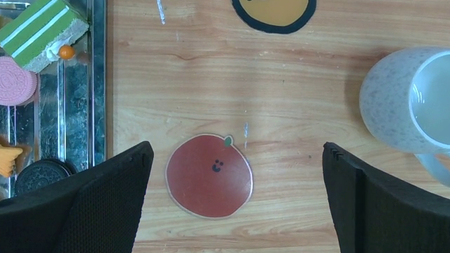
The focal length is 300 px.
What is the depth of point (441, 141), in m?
0.250
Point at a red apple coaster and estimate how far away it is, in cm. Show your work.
Pixel: (209, 175)
Edge pixels: (185, 142), (232, 213)
Size in pixels = √((232 - 185)² + (213 - 142)²) = 85 px
Physical size ≈ 8.6 cm
Distance from the camera = focal length · physical size / size in pixels = 300 · 8.6 / 85 = 30.4 cm
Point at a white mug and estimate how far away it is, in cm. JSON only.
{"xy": [425, 101], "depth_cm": 30.3}
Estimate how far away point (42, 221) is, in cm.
6.8
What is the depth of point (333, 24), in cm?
30.9
